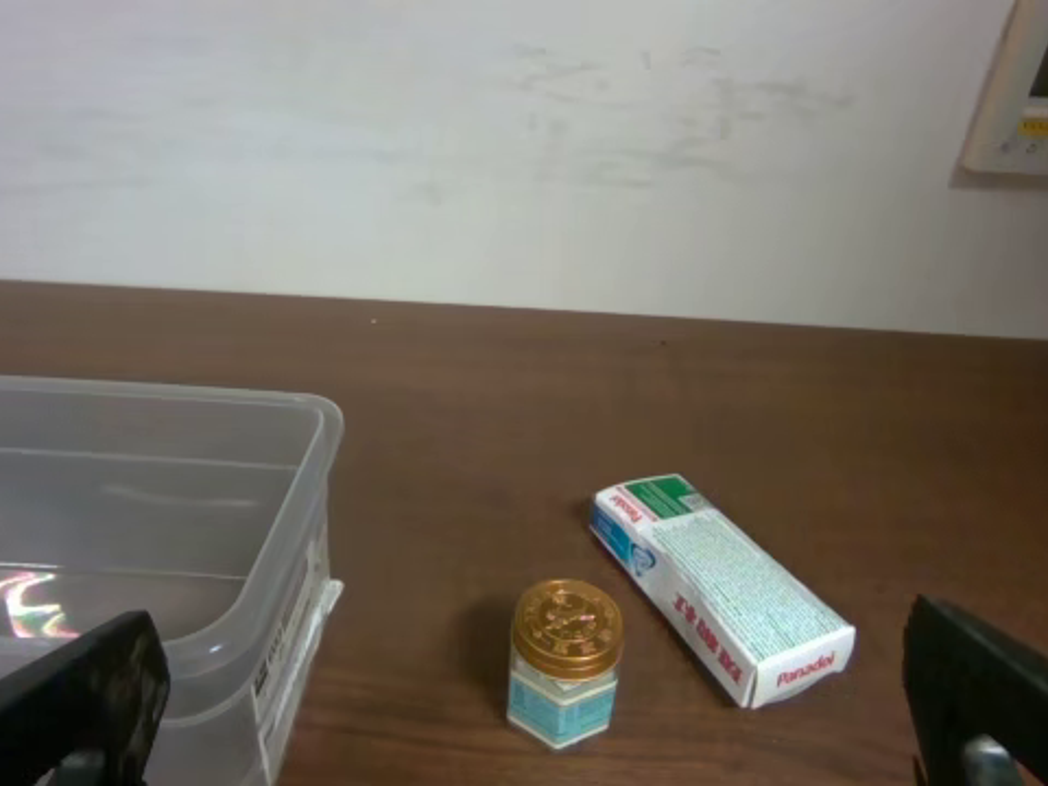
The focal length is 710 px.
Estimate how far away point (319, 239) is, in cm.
60.3
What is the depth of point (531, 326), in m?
0.595
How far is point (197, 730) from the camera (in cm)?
19.0
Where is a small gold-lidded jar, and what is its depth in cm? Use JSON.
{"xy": [566, 625], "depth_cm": 25.0}
